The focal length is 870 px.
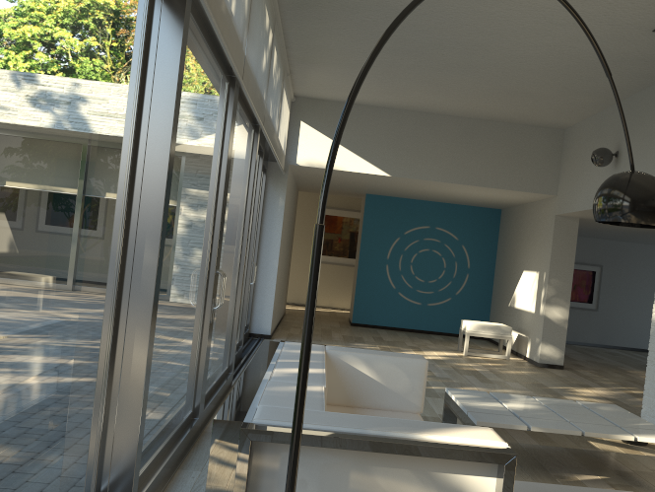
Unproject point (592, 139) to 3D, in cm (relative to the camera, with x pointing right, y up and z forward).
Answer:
(300, 121, 976)

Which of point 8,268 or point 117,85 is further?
point 117,85

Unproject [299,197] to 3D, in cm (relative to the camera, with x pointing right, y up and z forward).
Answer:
(-57, 100, 1824)

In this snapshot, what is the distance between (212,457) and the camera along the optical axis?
8.14 feet

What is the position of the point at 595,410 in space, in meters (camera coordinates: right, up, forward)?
(1.77, -1.09, 5.66)

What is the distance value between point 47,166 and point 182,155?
1.52 meters

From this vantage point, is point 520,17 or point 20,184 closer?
point 20,184

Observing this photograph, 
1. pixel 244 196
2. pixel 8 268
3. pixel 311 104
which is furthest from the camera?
pixel 311 104

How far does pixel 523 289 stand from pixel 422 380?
26.6 ft

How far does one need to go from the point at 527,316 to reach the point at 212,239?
763cm

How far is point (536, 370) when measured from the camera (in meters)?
10.6

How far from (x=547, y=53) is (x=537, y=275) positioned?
472cm

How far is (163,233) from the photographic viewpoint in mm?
3353

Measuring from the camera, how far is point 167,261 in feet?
12.3

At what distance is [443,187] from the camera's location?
38.5 feet

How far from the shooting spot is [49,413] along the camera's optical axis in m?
2.59

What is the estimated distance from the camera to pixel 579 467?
528cm

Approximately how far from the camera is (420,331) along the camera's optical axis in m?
14.4

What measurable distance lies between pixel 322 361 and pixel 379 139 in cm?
728

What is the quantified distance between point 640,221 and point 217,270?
9.08 ft

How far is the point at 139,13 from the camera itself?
10.3ft

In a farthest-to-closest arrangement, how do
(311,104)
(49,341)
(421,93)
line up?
1. (311,104)
2. (421,93)
3. (49,341)
